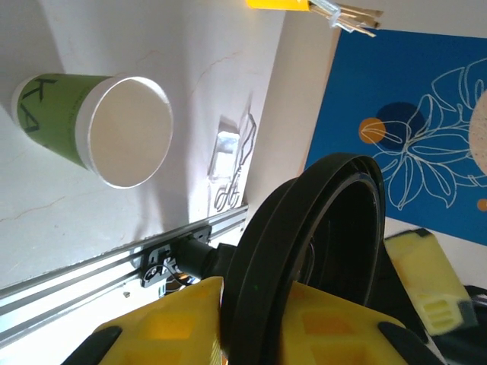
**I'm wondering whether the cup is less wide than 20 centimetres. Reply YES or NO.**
YES

